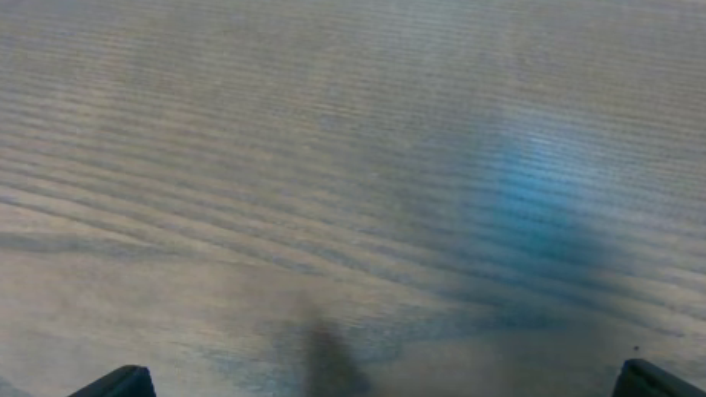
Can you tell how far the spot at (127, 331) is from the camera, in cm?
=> 18.6
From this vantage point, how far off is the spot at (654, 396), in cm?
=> 7.8
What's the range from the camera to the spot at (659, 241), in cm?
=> 18.8
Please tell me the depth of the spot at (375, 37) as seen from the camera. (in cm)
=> 25.1
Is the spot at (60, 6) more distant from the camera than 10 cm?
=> Yes.
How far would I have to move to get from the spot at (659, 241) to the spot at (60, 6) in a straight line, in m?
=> 0.316
